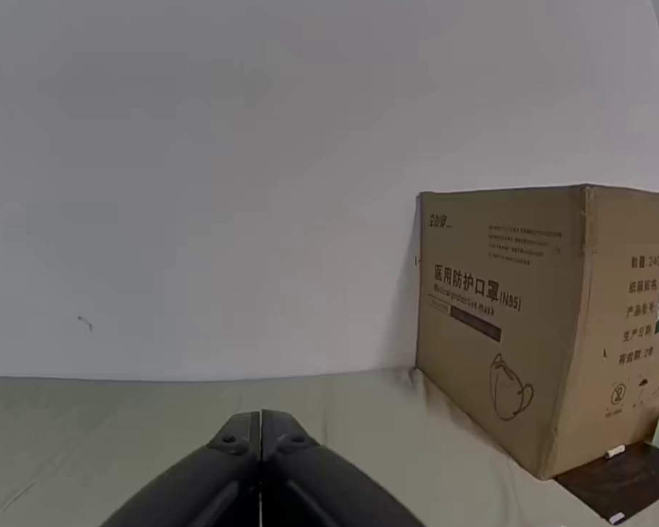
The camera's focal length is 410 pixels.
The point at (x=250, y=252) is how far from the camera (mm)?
1031 mm
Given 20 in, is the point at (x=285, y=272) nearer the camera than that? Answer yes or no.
no
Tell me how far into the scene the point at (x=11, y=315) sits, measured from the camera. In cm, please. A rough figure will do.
89 cm
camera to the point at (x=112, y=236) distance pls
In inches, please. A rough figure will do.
37 in
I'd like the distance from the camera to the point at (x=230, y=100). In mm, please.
968 mm
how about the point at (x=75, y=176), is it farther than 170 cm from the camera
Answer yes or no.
no
